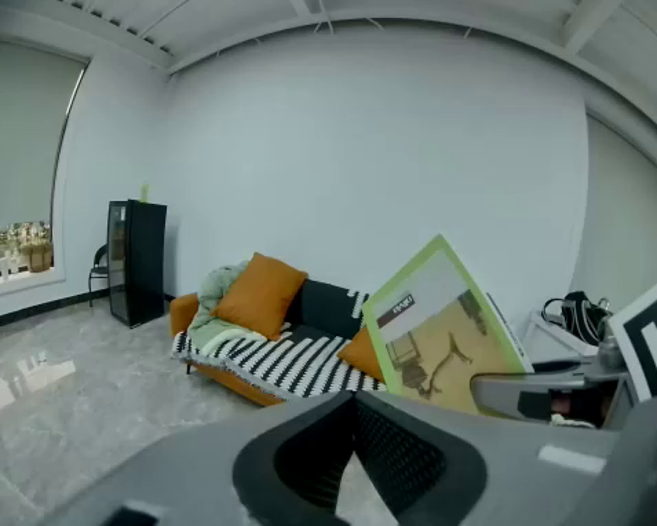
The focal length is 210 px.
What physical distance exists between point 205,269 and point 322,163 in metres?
1.339

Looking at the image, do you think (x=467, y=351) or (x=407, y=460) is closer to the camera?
(x=407, y=460)

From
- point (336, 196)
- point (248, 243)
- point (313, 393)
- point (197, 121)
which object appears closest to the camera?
point (313, 393)

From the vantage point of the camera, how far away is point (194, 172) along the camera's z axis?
177.8cm

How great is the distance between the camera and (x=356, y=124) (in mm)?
1281

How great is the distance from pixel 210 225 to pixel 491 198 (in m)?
2.104

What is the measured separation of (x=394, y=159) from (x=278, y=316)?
1165 mm

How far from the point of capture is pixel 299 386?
0.760 m

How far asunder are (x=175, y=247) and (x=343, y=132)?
187.3cm

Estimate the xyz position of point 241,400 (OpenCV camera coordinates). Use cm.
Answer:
(-52.3, 77.1, 101.3)

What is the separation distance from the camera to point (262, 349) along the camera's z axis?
0.958 metres

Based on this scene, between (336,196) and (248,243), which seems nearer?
(336,196)

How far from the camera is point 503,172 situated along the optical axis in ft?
3.190

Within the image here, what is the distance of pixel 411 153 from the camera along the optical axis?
1.169 metres

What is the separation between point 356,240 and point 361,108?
3.028 ft

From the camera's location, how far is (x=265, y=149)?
1.512 meters

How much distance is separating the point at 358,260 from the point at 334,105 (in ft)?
3.698

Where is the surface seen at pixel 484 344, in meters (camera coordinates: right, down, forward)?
(0.133, 0.068, 0.139)

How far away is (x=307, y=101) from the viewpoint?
54.70 inches

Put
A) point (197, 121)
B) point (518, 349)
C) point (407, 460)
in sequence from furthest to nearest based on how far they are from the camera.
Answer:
point (197, 121)
point (518, 349)
point (407, 460)

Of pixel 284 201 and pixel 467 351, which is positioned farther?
pixel 284 201

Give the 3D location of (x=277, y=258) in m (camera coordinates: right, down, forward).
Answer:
(-0.367, -0.038, 1.496)

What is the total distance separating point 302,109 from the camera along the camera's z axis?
4.610 ft
